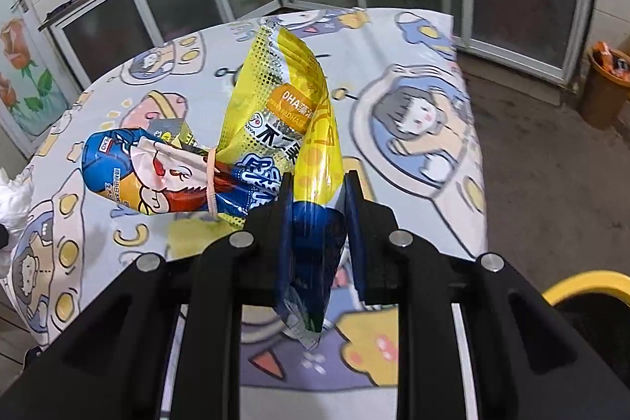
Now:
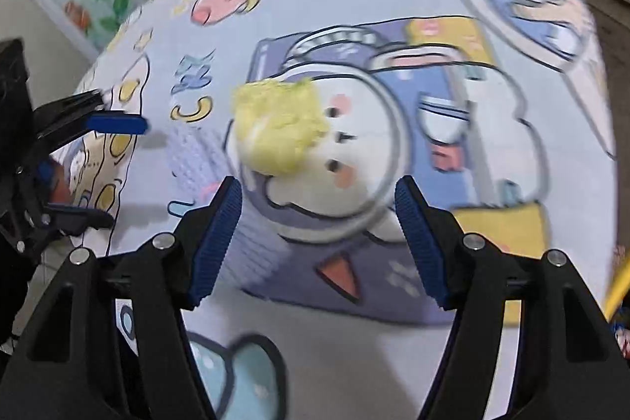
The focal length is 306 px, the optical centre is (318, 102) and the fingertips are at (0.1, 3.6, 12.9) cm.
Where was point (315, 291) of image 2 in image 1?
[253, 375]
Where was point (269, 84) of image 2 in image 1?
[195, 220]
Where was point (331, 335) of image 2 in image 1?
[270, 402]
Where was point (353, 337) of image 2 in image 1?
[286, 402]
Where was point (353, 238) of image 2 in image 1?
[273, 338]
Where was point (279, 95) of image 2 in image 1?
[205, 231]
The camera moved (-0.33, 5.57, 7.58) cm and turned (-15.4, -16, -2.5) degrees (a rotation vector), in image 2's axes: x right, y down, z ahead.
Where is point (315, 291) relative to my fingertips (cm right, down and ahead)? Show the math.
In image 1: (253, 375)
Lens distortion: too large to triangulate
Depth ≈ 16.3 cm
Right of the camera ≈ -0.2 cm
Down from the camera ≈ 11.7 cm
From the fingertips = (right, down, depth) − fingertips = (-0.2, 11.7, 16.3) − (0.1, 3.6, 12.9) = (-0.3, 8.1, 3.4) cm
Between the fingers? no
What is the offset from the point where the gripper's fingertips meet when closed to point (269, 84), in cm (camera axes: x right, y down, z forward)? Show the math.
In image 1: (195, 220)
Lens distortion: too large to triangulate
Depth ≈ 25.5 cm
Right of the camera = (x − centre x) × depth / focal length = (269 − 318) × 25.5 / 306 = -4.1 cm
Down from the camera = (y − centre y) × depth / focal length = (84 − 102) × 25.5 / 306 = -1.5 cm
From the fingertips = (right, down, depth) − fingertips = (-4.1, -1.5, 25.5) − (0.1, 3.6, 12.9) = (-4.2, -5.1, 12.6) cm
Between the fingers? no
